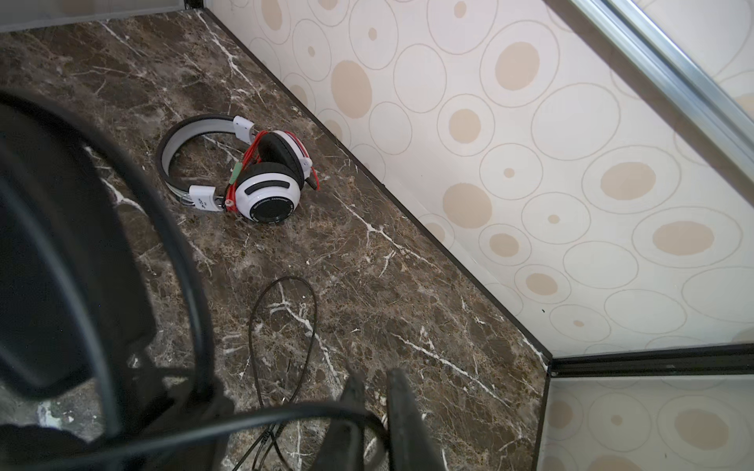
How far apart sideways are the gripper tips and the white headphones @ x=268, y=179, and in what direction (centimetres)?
15.3 cm to the left
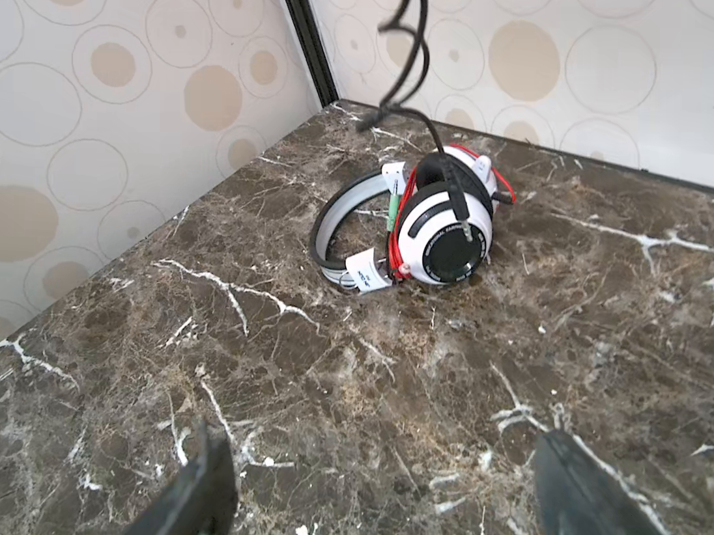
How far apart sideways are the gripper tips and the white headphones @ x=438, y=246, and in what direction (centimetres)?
5.2 cm to the right
